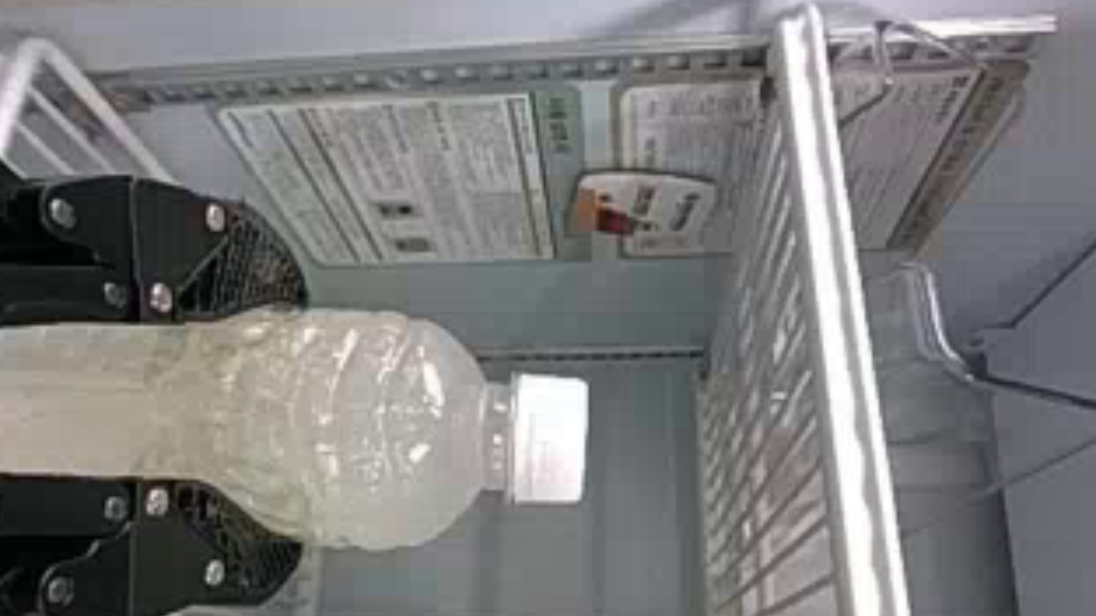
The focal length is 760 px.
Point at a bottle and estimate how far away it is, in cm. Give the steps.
Pixel: (327, 411)
Endpoints: (245, 507), (253, 311)
Size in pixels = sqrt((253 - 245)**2 + (507 - 311)**2) = 196 px
Actual size ~ 4.2 cm
Distance = focal length * actual size / size in pixels = 760 * 4.2 / 196 = 16.3 cm
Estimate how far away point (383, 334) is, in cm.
16.7
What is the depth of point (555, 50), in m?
0.30
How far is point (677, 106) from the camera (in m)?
0.32
